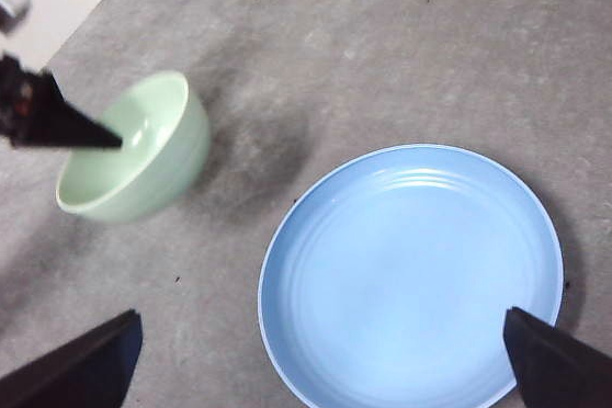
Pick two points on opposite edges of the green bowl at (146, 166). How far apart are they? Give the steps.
True span ≈ 11.4 cm
Edges: (80, 215), (197, 99)
Span in the image = sqrt((197 - 80)^2 + (215 - 99)^2) = 165 px
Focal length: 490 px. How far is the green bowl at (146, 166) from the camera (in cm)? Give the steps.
Depth = focal length * true span / span in the image = 490 * 11.4 / 165 = 33.9 cm
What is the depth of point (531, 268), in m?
0.30
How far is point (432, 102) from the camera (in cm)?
41.2
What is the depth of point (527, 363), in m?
0.11
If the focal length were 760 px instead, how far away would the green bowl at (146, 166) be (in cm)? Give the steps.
Depth = focal length * true span / span in the image = 760 * 11.4 / 165 = 52.5 cm
